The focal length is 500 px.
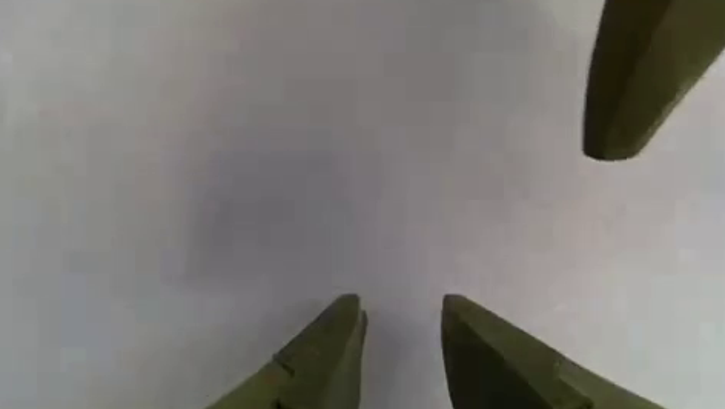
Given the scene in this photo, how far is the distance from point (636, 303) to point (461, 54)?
0.292 ft

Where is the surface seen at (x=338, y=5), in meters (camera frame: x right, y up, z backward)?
(-0.007, 0.060, -0.153)

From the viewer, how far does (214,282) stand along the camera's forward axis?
108 mm

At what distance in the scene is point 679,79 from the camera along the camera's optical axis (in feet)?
0.275

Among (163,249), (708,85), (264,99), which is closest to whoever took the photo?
(163,249)

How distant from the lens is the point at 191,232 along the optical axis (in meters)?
0.112

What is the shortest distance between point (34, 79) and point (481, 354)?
11.7cm

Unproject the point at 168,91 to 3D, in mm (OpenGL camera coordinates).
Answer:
(-49, 28, -126)

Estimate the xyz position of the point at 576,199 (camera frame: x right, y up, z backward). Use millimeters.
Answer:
(63, 1, -146)

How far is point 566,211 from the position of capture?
0.469 ft

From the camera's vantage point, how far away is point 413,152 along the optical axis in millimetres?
138

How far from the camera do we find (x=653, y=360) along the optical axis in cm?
12.3

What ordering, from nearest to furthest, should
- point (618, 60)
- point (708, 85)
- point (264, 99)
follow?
point (618, 60)
point (264, 99)
point (708, 85)

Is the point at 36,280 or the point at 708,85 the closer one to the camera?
the point at 36,280

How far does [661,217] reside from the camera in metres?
0.152

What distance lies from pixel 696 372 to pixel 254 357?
0.364ft

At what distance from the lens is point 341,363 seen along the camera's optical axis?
0.072 m

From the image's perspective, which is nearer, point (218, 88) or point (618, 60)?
point (618, 60)

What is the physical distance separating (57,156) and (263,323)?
60 millimetres

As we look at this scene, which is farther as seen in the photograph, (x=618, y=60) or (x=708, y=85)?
(x=708, y=85)

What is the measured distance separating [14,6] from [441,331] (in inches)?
5.13

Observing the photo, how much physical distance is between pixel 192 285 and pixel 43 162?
4.4 centimetres

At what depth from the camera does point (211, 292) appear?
0.107 m
